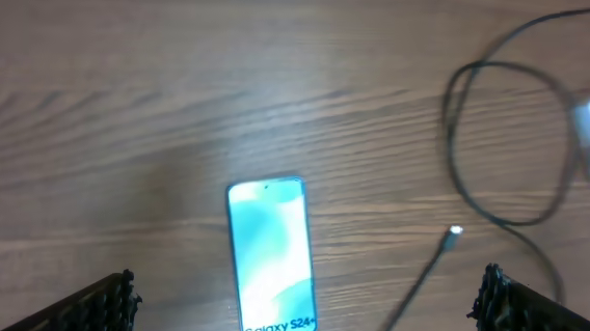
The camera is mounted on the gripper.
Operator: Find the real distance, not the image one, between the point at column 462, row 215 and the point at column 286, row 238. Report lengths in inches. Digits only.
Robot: 8.2
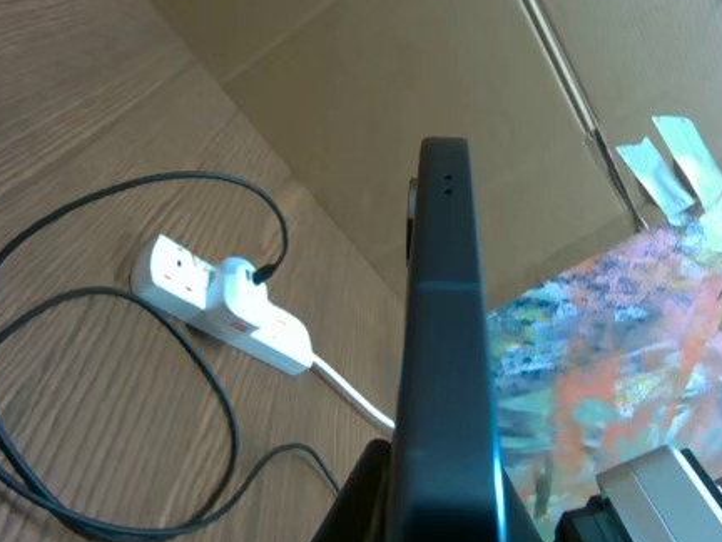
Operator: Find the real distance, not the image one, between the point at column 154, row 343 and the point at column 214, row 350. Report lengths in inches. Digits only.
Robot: 2.6
